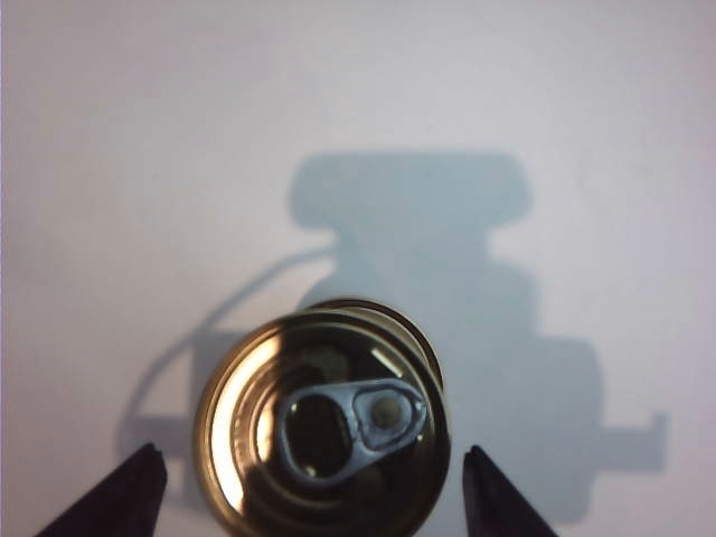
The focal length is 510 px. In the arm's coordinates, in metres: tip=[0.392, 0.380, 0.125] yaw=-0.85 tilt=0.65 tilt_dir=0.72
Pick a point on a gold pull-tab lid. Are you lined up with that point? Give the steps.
Gold pull-tab lid: at (326, 430)
Where the gripper would land if lowered vertically: (322, 449)
Offset right in the image: about 0.000 m
Offset up in the image: about 0.004 m
Image right, in the arm's axes = (cos(yaw), sin(yaw)) = (cos(-0.85), sin(-0.85)) = (0.660, -0.751)
Image up, in the arm's axes = (-sin(yaw), cos(yaw)) = (0.751, 0.660)
Move = offset right * image right + offset up * image up = 0.000 * (0.660, -0.751) + 0.004 * (0.751, 0.660) = (0.003, 0.003) m
Target = tip + move = (0.392, 0.380) + (0.003, 0.003) = (0.395, 0.383) m
Length of the move = sqrt(0.003^2 + 0.003^2) = 0.004 m
Lined up (within 0.02 m)? 0.004 < 0.02, so yes
